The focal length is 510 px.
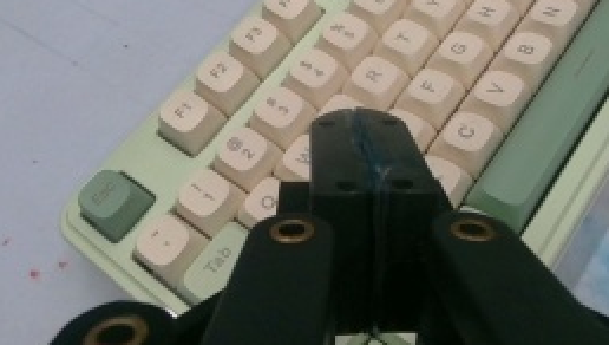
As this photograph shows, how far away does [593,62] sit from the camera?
0.158m

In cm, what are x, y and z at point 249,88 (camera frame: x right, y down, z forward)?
(-1.9, -3.0, 18.4)

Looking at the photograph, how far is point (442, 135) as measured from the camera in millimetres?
157

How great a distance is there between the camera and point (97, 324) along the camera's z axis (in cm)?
6.4

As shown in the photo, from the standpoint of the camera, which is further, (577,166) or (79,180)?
(79,180)

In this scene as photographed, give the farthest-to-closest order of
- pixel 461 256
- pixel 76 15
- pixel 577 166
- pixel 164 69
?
pixel 76 15 > pixel 164 69 > pixel 577 166 > pixel 461 256

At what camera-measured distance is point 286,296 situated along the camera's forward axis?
0.211 ft

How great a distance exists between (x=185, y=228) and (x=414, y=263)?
0.089m

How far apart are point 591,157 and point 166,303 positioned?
13.5cm

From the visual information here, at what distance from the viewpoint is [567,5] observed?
0.560 ft

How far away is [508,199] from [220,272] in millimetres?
85

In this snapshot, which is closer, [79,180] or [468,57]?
[468,57]

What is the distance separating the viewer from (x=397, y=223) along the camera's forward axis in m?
0.085

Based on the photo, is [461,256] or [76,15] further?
[76,15]

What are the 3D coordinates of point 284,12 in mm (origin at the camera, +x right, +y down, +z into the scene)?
(-7, -58, 190)

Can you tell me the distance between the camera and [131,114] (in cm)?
23.7

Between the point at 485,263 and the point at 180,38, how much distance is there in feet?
0.718

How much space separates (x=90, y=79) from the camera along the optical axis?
0.256 metres

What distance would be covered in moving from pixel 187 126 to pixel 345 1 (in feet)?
0.258

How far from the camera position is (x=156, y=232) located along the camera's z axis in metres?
0.157

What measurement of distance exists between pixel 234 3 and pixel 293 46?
0.272ft

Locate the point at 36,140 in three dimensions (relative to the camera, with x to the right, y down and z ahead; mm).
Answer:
(-124, -15, 243)

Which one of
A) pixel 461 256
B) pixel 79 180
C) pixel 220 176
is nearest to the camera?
pixel 461 256
